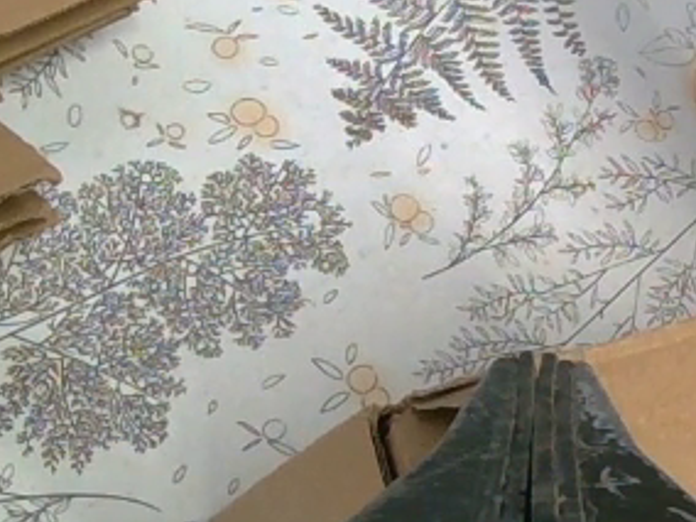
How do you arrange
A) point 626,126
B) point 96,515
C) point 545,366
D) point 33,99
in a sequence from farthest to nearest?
point 626,126 → point 33,99 → point 96,515 → point 545,366

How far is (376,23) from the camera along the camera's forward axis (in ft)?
1.248

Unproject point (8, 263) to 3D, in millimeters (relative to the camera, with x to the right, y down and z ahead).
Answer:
(-94, 1, 327)

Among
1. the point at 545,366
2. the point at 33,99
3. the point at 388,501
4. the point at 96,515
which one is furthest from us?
the point at 33,99

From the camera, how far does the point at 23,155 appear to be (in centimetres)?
28.6

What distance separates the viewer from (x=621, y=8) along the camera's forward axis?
1.341 ft

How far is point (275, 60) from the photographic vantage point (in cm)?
36.7

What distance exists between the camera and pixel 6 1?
31.4 cm

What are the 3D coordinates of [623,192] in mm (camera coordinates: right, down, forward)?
(103, -26, 382)

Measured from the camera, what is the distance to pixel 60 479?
0.313 m

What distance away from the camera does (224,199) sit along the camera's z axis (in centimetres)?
34.8

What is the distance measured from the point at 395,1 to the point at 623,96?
9.4 cm

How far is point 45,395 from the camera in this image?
1.045ft

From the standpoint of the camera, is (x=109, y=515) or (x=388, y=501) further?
(x=109, y=515)

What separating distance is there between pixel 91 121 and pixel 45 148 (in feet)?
0.053

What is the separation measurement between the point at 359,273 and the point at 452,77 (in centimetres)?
8.4

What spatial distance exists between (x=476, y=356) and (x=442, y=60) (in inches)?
4.31

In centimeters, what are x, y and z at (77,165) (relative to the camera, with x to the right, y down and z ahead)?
(-7.9, -2.9, 34.1)

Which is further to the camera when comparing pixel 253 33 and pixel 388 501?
pixel 253 33

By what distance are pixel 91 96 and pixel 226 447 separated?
11.7 cm

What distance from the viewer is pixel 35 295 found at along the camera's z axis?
326mm

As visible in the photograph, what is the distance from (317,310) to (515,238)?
75mm

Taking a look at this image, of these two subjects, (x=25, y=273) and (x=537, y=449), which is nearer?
(x=537, y=449)
